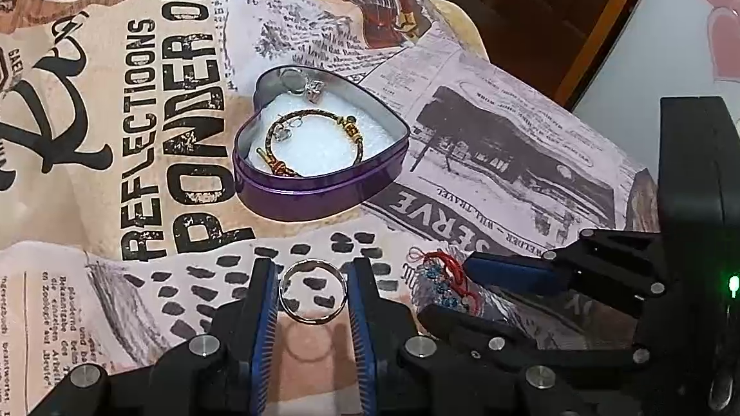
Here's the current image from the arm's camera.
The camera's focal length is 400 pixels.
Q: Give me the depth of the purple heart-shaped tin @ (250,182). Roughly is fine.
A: 8 inches.
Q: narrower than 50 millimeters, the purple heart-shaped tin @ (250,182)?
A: No.
